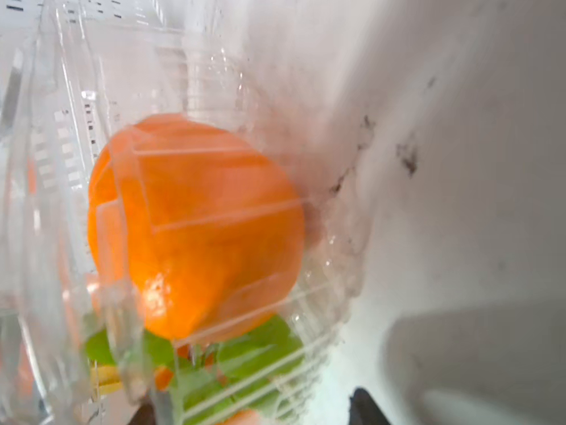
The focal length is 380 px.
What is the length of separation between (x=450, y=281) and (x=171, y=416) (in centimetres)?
6.7

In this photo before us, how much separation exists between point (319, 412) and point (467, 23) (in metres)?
0.128

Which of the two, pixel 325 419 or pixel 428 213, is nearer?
pixel 428 213

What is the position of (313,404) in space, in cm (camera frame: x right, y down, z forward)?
(1.1, 6.7, 15.1)

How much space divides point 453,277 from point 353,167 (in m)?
0.036

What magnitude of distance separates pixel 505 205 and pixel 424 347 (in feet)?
0.125

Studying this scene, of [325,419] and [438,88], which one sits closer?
[438,88]

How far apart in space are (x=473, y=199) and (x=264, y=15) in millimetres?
96

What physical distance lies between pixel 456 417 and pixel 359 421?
0.065 feet

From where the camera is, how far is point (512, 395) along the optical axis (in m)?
0.073

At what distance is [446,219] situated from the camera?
7.8cm

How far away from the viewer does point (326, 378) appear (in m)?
0.137

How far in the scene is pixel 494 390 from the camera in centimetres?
7.6

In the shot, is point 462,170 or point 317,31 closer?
point 462,170

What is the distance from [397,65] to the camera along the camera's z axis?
0.268 feet

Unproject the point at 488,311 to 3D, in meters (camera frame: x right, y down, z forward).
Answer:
(0.037, 0.017, 0.074)

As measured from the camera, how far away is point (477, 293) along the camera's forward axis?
7.5cm

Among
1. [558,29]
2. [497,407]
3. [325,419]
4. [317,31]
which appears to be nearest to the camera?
[558,29]

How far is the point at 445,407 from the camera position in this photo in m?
0.088

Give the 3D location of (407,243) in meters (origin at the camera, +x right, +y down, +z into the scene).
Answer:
(0.028, 0.006, 0.089)

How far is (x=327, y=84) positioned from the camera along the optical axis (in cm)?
10.5

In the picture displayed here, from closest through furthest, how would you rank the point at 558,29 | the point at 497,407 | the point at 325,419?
the point at 558,29 → the point at 497,407 → the point at 325,419

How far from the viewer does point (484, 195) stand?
70 millimetres
